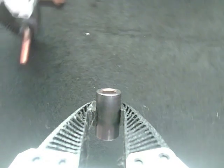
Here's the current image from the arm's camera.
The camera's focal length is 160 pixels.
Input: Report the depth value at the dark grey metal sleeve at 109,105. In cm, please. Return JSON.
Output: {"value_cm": 11}
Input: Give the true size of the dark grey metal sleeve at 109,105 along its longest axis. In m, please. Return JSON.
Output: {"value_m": 0.04}
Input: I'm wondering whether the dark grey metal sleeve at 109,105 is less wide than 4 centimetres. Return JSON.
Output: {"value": true}
